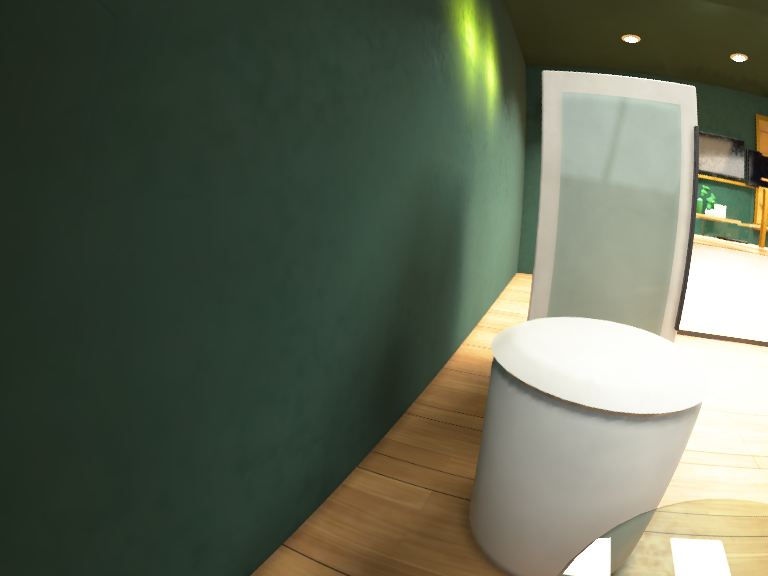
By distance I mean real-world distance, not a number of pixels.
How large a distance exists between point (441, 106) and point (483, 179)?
122.9 cm

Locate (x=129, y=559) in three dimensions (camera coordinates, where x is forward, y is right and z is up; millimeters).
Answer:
(572, -536, -572)

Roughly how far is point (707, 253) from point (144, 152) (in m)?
4.405

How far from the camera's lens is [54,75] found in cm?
38.5

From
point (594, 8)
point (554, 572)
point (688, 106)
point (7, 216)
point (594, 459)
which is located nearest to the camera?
point (7, 216)

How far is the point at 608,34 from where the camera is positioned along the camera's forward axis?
12.306 ft

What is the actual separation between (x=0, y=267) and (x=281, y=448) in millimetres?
882

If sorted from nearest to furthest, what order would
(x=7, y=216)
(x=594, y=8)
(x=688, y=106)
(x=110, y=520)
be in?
(x=7, y=216) < (x=110, y=520) < (x=688, y=106) < (x=594, y=8)

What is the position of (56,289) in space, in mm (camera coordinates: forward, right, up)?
(464, -504, -2)

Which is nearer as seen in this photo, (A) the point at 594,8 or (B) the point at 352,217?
(B) the point at 352,217

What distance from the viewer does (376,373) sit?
160.8cm

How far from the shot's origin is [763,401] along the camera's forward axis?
179.8cm

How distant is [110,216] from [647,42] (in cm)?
582.6

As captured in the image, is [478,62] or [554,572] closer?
[554,572]

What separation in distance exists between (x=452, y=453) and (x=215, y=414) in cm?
118.5

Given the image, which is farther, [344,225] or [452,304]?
[452,304]

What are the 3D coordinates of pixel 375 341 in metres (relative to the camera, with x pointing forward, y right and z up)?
(1.558, -0.034, -0.212)

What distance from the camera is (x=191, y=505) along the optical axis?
29.40 inches

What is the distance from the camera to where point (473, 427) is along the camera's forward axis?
1874mm

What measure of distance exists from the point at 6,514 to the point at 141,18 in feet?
2.848

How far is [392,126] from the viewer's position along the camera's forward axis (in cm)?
144.3

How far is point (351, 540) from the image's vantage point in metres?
1.142

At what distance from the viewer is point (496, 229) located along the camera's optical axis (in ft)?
12.717
